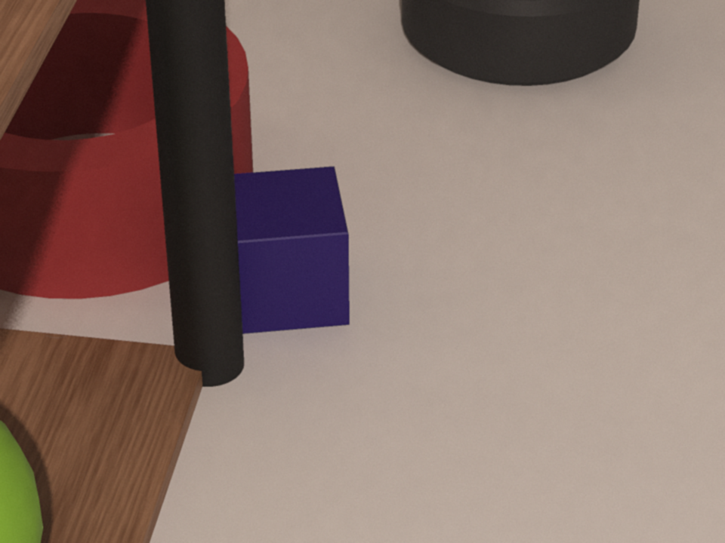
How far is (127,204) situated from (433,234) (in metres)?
0.103

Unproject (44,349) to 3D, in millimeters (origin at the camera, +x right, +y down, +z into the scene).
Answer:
(-94, 23, 575)

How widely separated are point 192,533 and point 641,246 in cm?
18.5

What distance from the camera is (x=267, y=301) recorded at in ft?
1.913

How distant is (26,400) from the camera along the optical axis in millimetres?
557

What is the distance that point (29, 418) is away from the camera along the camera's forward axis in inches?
21.72

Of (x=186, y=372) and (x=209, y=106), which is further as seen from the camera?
(x=186, y=372)

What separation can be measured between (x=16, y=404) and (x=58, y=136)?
146 mm

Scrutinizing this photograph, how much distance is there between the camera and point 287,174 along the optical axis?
1.953ft

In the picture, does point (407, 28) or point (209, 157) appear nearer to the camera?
point (209, 157)

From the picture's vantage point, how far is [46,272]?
598mm

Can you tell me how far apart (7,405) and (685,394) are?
19.5 centimetres

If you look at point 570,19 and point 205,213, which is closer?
point 205,213

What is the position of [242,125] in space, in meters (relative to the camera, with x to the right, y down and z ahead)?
(-0.038, -0.046, 0.614)

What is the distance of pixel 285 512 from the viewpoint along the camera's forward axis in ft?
1.738

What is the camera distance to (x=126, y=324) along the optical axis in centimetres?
59.4

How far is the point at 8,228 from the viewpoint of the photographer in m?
0.590
